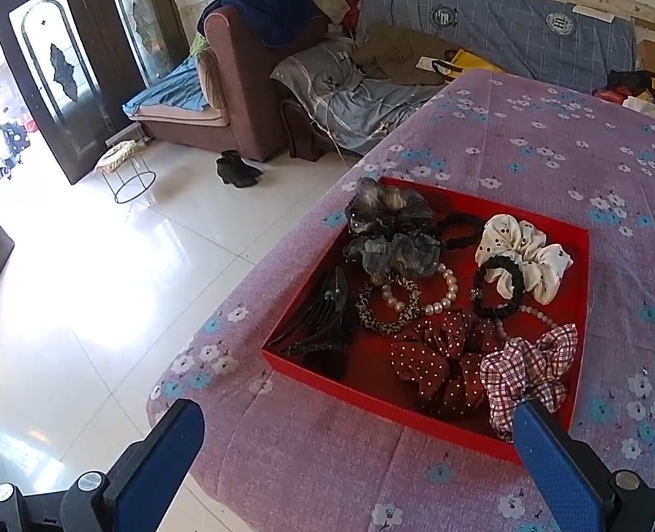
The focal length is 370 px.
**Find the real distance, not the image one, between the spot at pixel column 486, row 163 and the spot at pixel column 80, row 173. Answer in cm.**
Looks like 347.3 cm.

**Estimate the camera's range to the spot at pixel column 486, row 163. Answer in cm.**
Around 44.7 cm.

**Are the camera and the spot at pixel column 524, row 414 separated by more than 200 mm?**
No

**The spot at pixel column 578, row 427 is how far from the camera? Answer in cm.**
It's roughly 21.3 cm from the lens.

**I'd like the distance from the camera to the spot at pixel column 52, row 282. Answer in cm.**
That's 180.5 cm.

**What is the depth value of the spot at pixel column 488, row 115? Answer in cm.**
About 53.9 cm from the camera.

